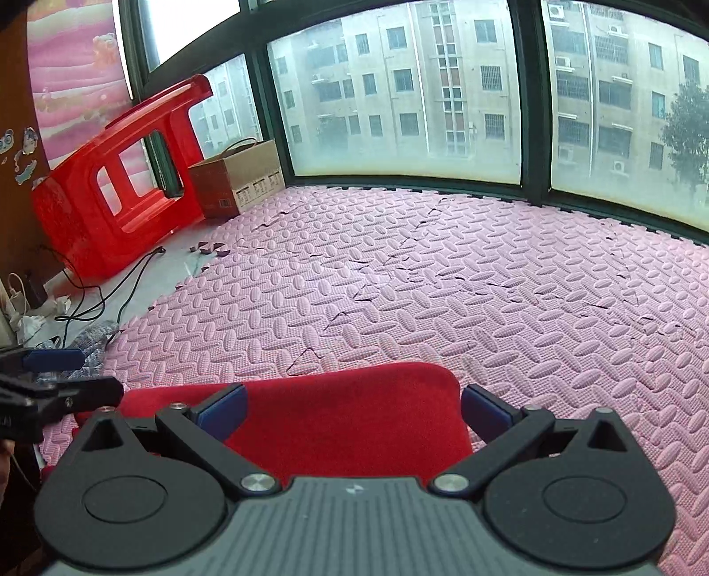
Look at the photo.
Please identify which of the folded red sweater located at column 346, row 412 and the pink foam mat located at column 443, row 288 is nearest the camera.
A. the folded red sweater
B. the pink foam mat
A
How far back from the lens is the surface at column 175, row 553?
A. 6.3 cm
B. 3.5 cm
B
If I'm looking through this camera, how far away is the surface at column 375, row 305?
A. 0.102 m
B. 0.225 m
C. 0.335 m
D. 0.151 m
C
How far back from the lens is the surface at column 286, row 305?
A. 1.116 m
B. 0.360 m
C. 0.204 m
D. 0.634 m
B
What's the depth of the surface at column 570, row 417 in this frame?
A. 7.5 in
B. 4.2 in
A
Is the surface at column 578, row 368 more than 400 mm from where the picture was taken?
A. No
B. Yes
A
